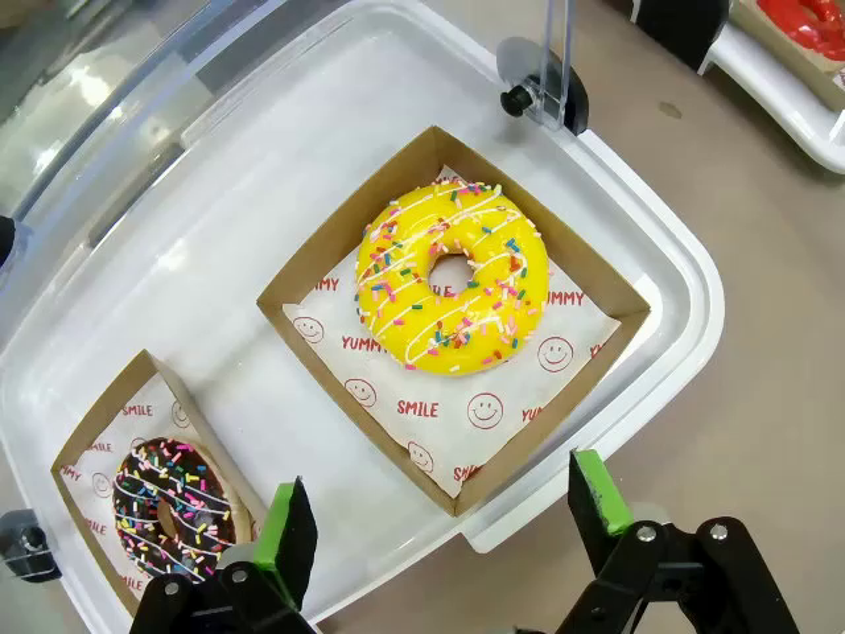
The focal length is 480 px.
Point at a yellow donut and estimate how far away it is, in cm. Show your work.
Position in the image: (465, 333)
Edge pixels: (452, 180), (452, 374)
Apparent size = 374 - 180 = 194 px
Real size ≈ 9.1 cm
Distance from the camera = focal length * real size / apparent size = 480 * 9.1 / 194 = 22.5 cm
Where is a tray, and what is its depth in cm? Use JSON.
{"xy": [383, 71], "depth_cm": 27.7}
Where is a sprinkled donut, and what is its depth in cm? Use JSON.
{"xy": [165, 469], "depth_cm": 21.9}
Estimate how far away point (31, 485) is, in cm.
26.2
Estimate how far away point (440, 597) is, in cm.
22.8
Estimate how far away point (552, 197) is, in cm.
24.1
